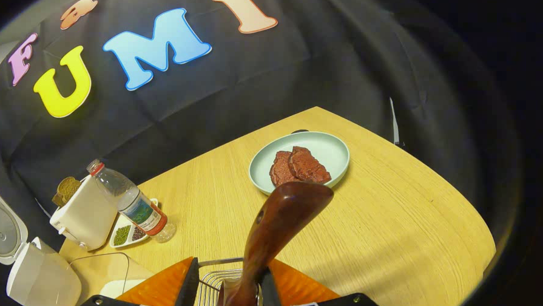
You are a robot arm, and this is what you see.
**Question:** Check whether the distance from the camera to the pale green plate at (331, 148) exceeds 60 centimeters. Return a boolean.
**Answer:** False

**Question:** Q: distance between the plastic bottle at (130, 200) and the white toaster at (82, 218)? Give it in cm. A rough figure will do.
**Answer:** 26

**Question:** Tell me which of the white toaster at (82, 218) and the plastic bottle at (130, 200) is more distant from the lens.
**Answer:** white toaster

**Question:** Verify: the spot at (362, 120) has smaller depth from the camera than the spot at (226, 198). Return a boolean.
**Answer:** False

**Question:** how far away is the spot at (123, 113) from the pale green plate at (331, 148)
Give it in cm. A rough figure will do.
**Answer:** 71

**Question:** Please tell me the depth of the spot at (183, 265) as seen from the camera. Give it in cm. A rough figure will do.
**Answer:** 10

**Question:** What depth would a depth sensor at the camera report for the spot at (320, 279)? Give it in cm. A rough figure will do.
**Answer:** 19

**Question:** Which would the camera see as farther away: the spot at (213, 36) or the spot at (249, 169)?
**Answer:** spot at (213, 36)

